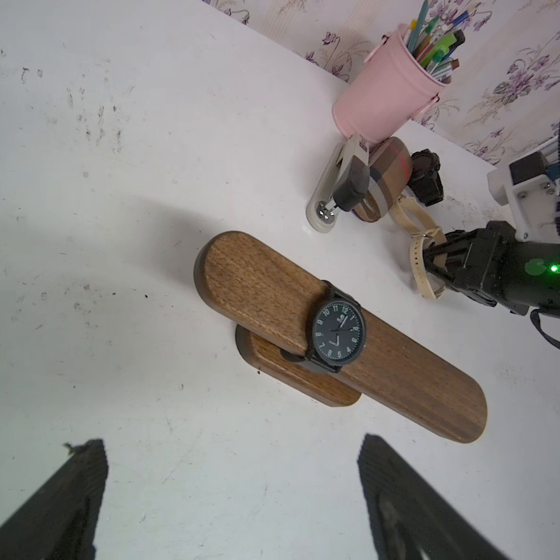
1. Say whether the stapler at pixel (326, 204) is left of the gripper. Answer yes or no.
No
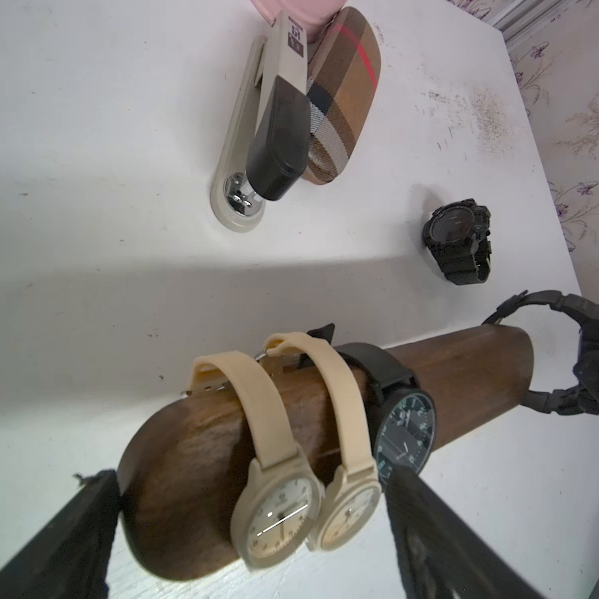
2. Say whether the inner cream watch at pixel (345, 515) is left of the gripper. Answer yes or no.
No
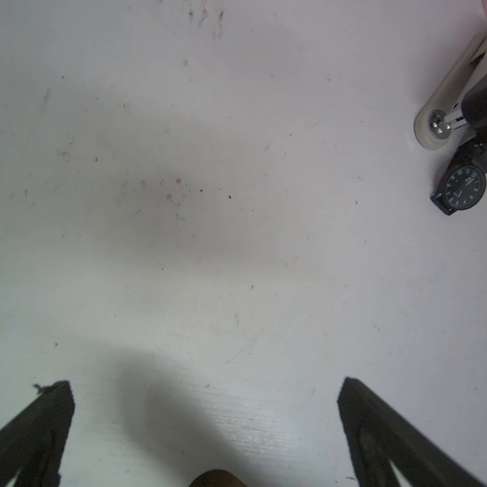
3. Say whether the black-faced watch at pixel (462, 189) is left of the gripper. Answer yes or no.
No
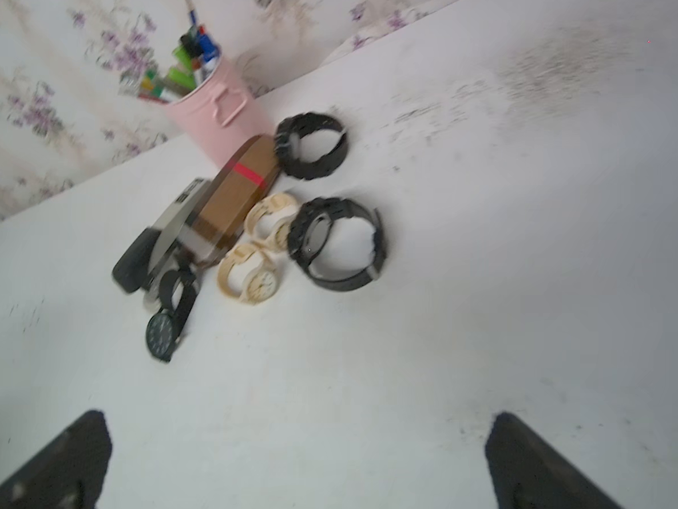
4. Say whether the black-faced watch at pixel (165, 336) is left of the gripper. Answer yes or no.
Yes
